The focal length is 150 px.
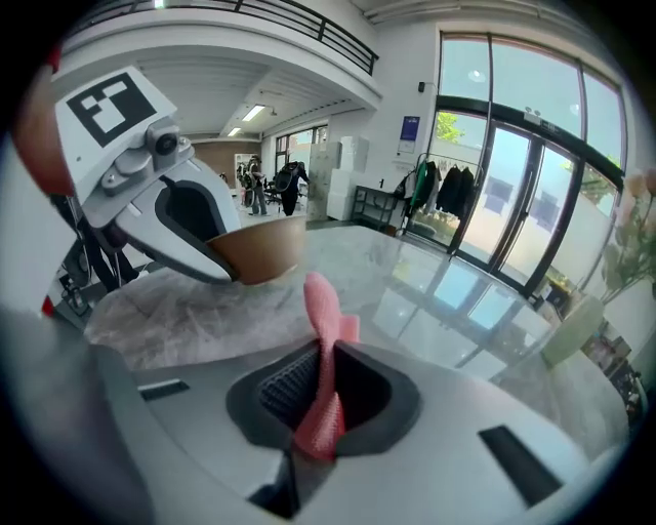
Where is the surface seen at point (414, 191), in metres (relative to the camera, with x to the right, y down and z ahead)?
(1.317, -1.138, 2.094)

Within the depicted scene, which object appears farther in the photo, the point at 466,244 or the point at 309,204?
the point at 309,204

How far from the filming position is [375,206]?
2790 millimetres

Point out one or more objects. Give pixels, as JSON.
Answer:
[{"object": "bowl", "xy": [256, 251]}, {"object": "pink cloth", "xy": [323, 359]}]

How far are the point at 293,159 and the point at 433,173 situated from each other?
459.4 centimetres

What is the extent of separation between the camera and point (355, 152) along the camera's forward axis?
2539 mm

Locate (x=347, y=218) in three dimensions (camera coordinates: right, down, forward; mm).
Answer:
(395, -984, 3244)

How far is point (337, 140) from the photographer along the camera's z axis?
3.069 m

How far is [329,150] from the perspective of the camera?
2868mm

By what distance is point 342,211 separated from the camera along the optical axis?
121.76 inches

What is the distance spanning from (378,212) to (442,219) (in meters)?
1.209

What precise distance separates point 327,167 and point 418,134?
6.292 feet

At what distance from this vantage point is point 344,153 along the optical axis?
2703mm

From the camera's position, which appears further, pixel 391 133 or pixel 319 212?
pixel 319 212

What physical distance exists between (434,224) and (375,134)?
2049 mm

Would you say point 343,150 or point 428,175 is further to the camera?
point 343,150

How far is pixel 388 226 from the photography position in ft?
9.189

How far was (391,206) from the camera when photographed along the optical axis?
8.548ft
